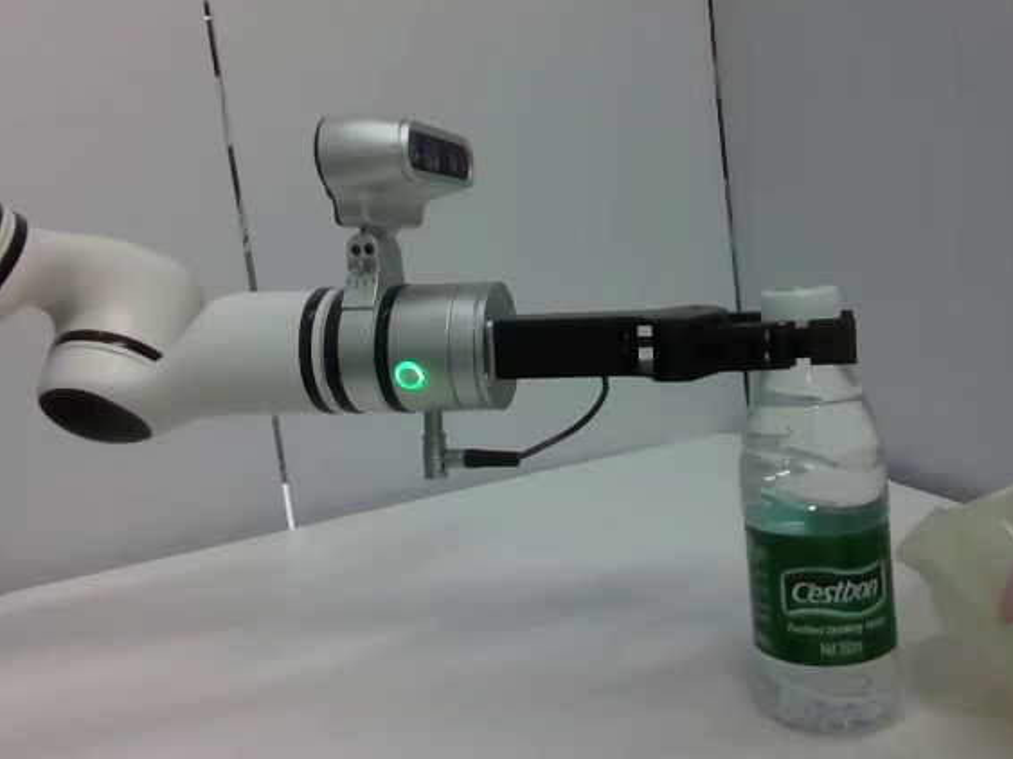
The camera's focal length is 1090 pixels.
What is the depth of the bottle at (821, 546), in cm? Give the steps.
True span ~ 5.6 cm
Edges: (747, 552), (889, 542)
Span in the image = sqrt((889 - 747)**2 + (552 - 542)**2) = 142 px
Distance from the camera = focal length * true span / span in the image = 1090 * 5.6 / 142 = 43.0 cm
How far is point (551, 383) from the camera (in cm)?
90.6
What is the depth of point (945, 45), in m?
0.675
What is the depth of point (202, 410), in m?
0.517
